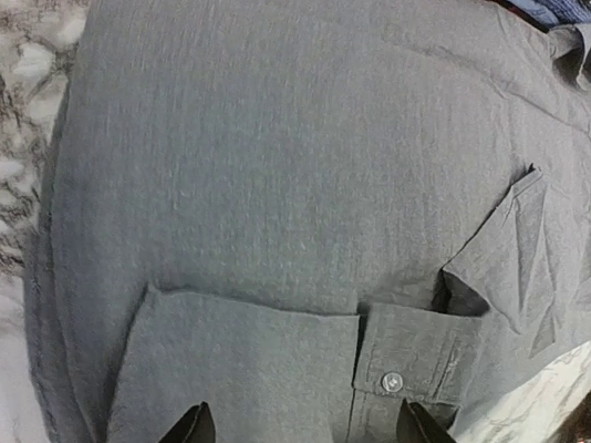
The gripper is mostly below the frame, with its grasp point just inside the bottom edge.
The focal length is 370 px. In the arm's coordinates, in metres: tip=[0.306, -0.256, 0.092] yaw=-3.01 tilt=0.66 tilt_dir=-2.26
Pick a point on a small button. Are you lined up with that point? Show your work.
Small button: pixel (392, 381)
Where the gripper would land if lowered straight down: (219, 346)
Offset right in the picture ≈ 0.097 m
Offset up in the picture ≈ -0.035 m
Picture right, in the arm's axes = (cos(yaw), sin(yaw)) = (cos(-3.01), sin(-3.01)) = (-0.991, -0.131)
Picture up, in the arm's axes = (-sin(yaw), cos(yaw)) = (0.131, -0.991)
Move = offset right · picture right + offset up · picture up = 0.097 · (-0.991, -0.131) + (-0.035) · (0.131, -0.991) = (-0.101, 0.022) m
New position = tip + move = (0.306, -0.256) + (-0.101, 0.022) = (0.205, -0.234) m
Distance to move = √((-0.101)² + 0.022²) = 0.103 m
Lined up (within 0.02 m)? 0.103 ≥ 0.02, so no
